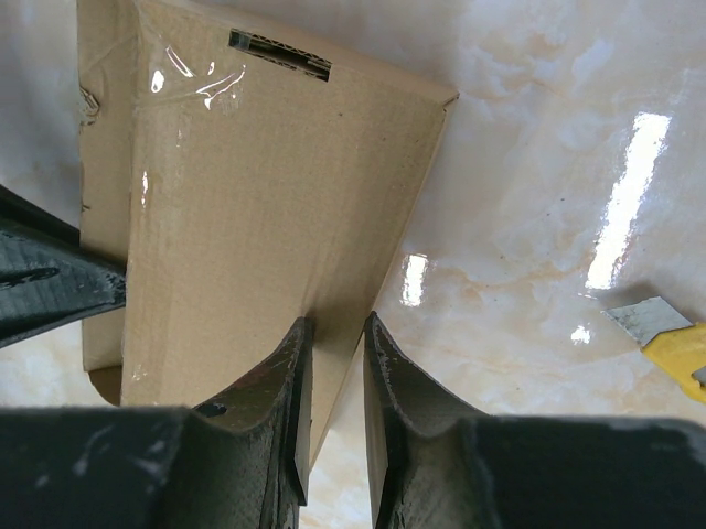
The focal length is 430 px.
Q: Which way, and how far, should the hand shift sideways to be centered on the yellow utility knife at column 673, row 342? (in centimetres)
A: 11.9 right
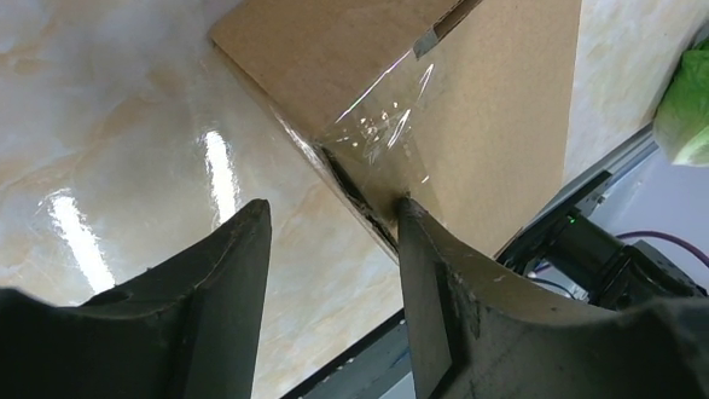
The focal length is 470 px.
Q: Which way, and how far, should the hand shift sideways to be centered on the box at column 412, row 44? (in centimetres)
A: 1.8 right
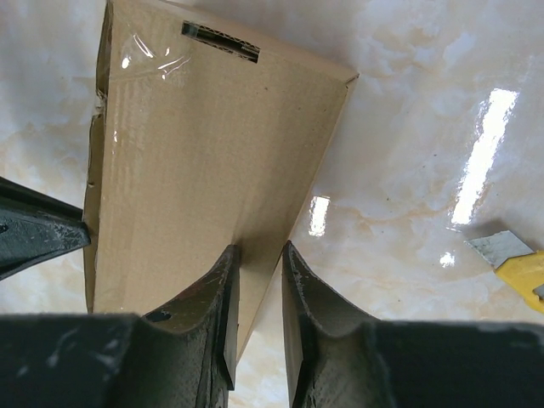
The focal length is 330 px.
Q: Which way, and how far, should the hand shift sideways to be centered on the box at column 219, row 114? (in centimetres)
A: 1.6 left
